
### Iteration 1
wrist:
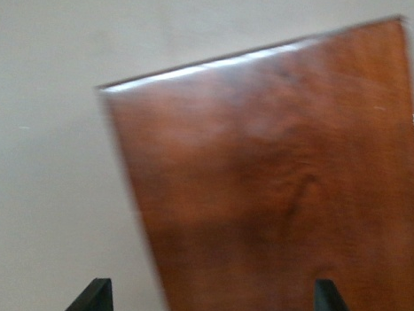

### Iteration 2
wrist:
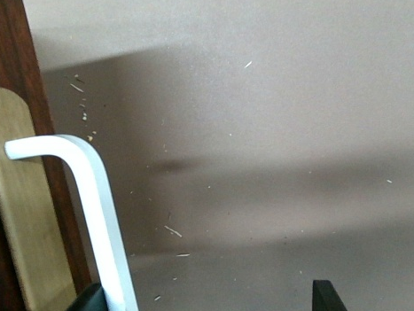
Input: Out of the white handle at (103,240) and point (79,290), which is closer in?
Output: It looks like the white handle at (103,240) is nearer.
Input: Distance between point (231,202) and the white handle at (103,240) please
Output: Around 6.0 inches, point to point.
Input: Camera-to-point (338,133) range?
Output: That's 10.3 inches.
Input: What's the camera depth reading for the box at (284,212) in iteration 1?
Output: 11.7 inches, roughly.
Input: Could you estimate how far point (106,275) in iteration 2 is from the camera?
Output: Estimated at 5.7 inches.
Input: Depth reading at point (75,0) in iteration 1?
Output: The depth is 18.8 inches.
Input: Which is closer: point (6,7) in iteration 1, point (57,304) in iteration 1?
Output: Point (6,7) in iteration 1.
